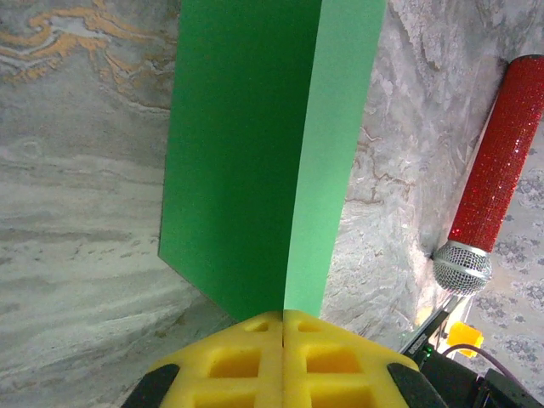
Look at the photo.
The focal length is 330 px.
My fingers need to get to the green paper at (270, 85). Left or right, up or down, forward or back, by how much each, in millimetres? Left 3 millimeters, up 64 millimeters, forward 10 millimeters
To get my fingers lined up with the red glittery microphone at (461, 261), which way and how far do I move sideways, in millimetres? Right 165 millimeters
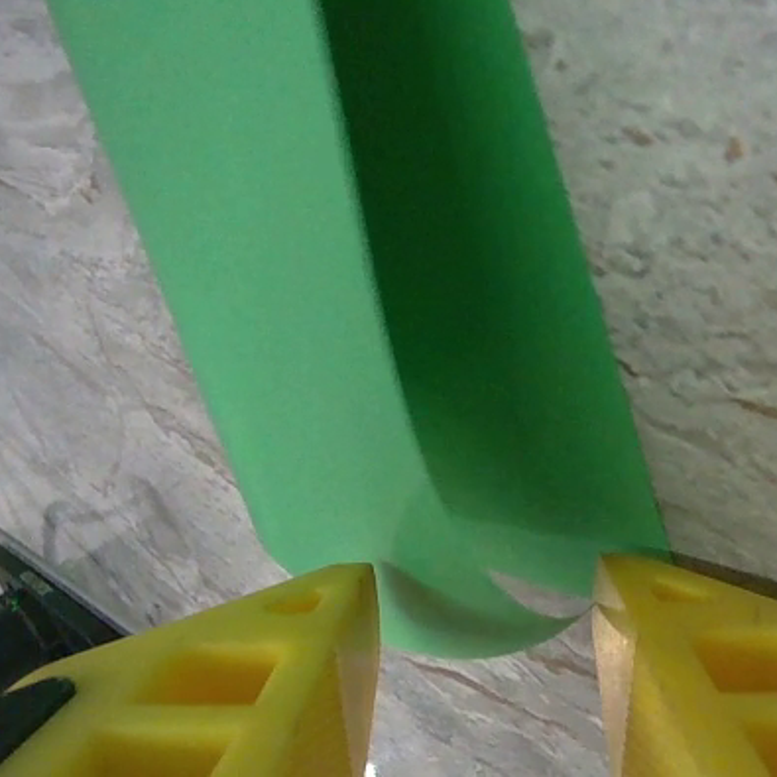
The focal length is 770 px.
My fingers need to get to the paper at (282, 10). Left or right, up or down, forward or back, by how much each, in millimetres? Left 26 millimeters, up 64 millimeters, forward 34 millimeters
